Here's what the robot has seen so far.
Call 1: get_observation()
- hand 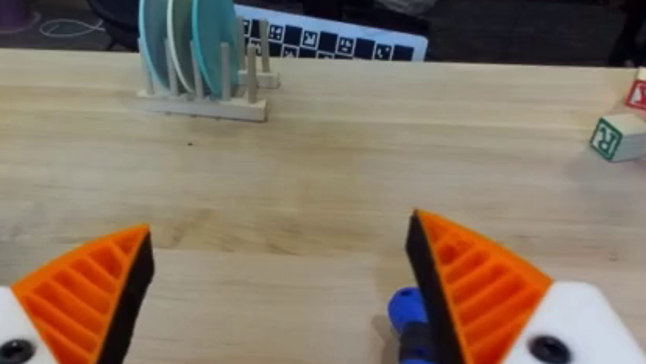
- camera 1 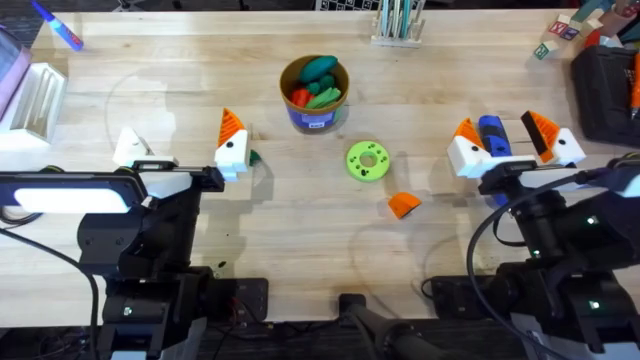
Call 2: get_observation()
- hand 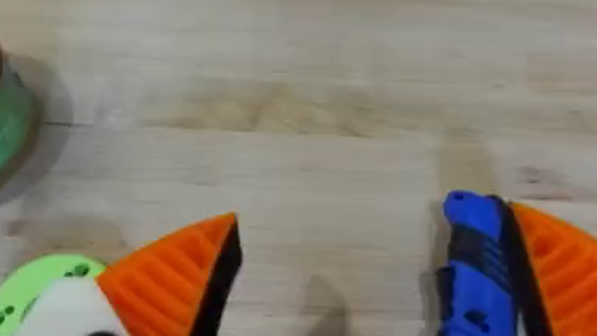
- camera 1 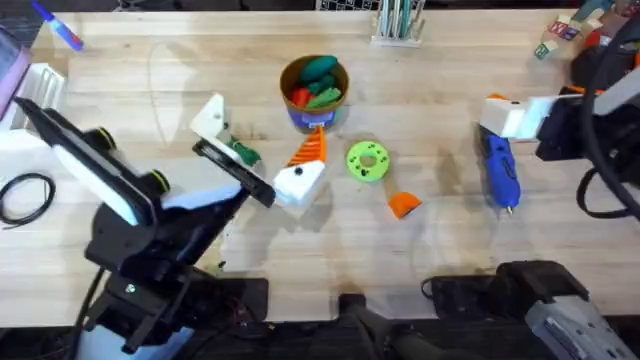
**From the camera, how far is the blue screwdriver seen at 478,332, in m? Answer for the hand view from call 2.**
0.338 metres

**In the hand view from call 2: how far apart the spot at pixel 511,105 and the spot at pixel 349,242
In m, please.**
0.170 metres

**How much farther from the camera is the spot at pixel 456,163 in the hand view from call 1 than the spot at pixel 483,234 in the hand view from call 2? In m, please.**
0.133 metres

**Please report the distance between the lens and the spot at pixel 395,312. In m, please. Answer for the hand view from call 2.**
0.387 metres

